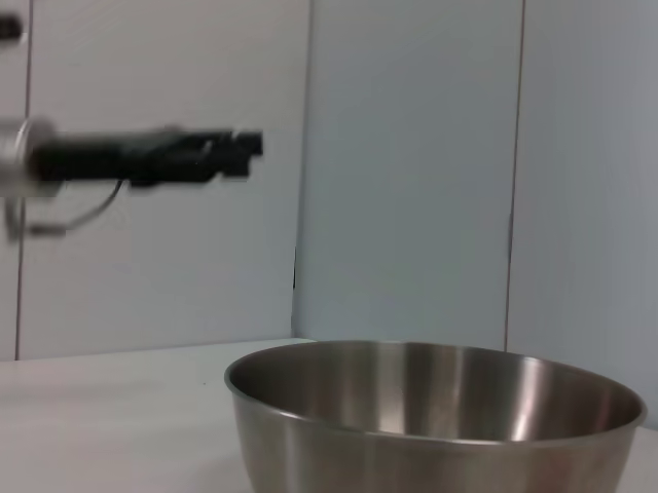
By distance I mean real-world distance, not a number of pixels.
1. Estimate the distance that separates the spot at pixel (368, 323) and the spot at pixel (632, 68).
~0.45 metres
2. How far off is the spot at pixel (137, 355) from whoever took this picture?
~0.80 metres
3. Which of the spot at pixel (622, 389) or the spot at pixel (368, 323) is the shorter distance from the camera?
The spot at pixel (622, 389)
4. i need the depth for the spot at pixel (338, 384)
~0.43 metres
5. The spot at pixel (629, 343) — depth?
~0.61 metres
